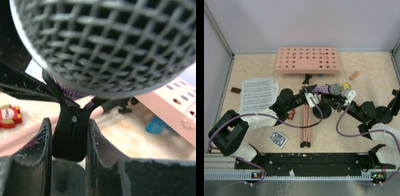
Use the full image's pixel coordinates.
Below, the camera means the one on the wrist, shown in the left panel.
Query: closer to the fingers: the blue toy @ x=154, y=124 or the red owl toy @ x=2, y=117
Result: The red owl toy.
